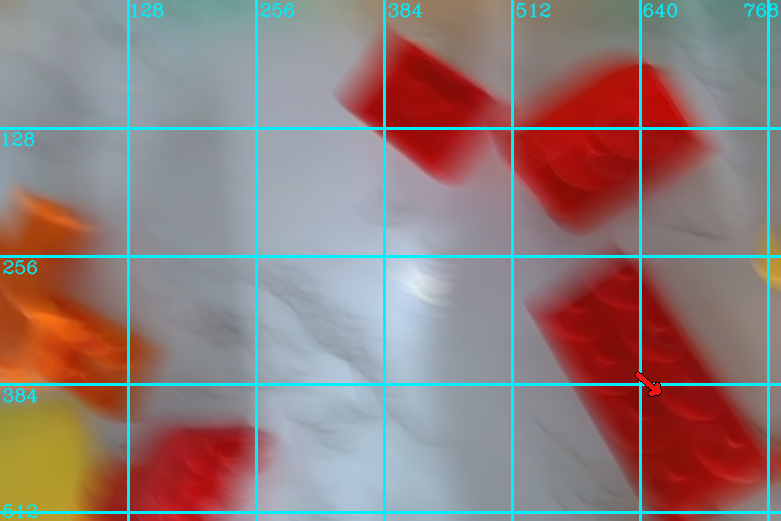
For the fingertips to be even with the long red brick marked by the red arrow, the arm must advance 73 mm.
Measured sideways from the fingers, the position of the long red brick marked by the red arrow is 53 mm right.
